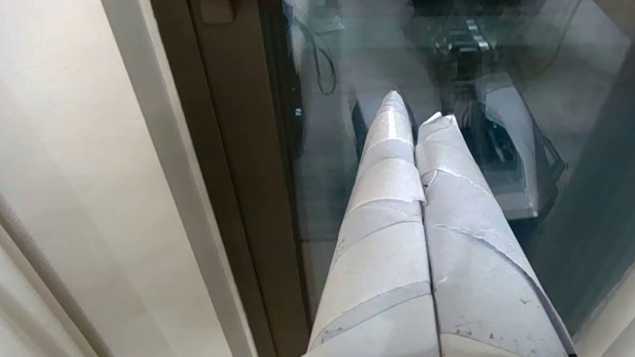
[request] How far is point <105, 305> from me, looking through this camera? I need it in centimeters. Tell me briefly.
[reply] Point <105, 305> is at a depth of 59.7 centimeters.
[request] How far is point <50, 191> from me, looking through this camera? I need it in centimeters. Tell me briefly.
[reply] Point <50, 191> is at a depth of 47.2 centimeters.
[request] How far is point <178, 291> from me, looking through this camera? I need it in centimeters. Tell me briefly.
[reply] Point <178, 291> is at a depth of 60.0 centimeters.
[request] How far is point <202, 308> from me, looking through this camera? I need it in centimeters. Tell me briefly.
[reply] Point <202, 308> is at a depth of 62.7 centimeters.
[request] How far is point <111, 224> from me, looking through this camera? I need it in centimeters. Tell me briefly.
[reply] Point <111, 224> is at a depth of 51.0 centimeters.
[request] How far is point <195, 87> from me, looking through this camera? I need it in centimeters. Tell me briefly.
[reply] Point <195, 87> is at a depth of 51.8 centimeters.
